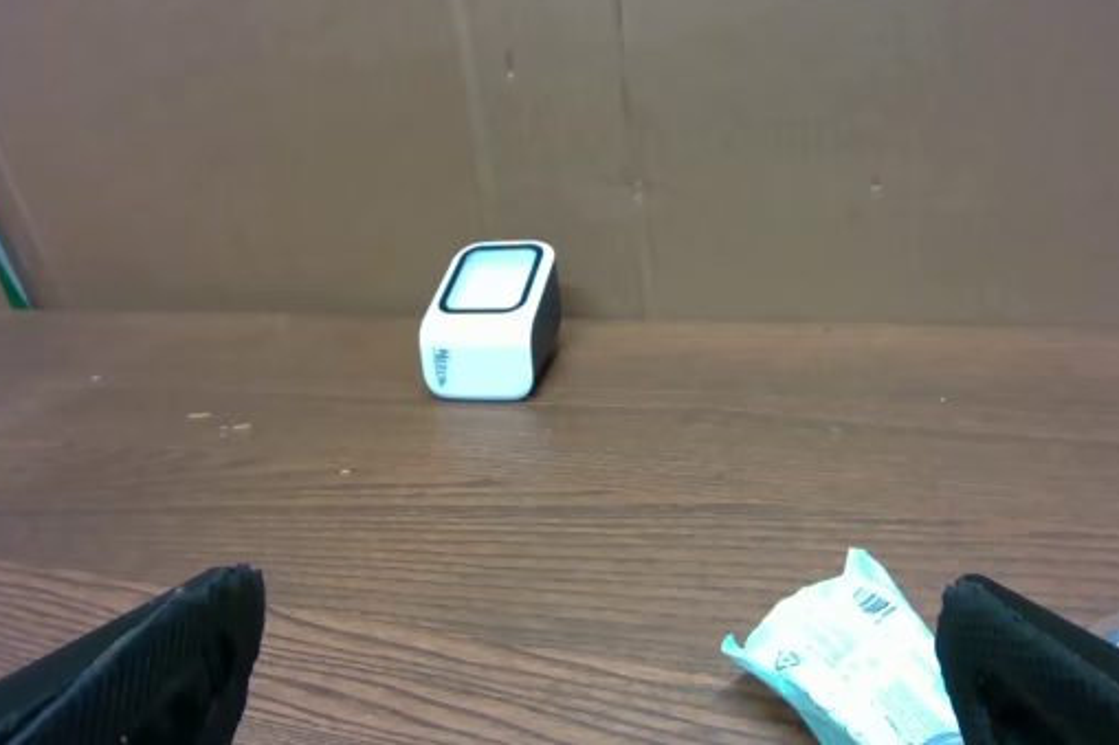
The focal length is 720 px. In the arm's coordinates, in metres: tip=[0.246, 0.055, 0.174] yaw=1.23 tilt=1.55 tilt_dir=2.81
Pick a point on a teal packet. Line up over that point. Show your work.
Teal packet: at (851, 655)
Going straight down, the gripper lands: below the picture
Error right in the picture ≈ 0.078 m
Error up in the picture ≈ 0.119 m
Picture right, in the arm's axes = (cos(yaw), sin(yaw)) = (cos(1.23), sin(1.23)) = (0.334, 0.942)
Picture up, in the arm's axes = (-sin(yaw), cos(yaw)) = (-0.942, 0.334)
Move = error right · picture right + error up · picture up = 0.078 · (0.334, 0.942) + 0.119 · (-0.942, 0.334) = (-0.086, 0.113) m
Target = tip + move = (0.246, 0.055) + (-0.086, 0.113) = (0.160, 0.168) m
Distance to move = √((-0.086)² + 0.113²) = 0.142 m
Already lined up (within 0.02 m)? 0.142 ≥ 0.02, so no
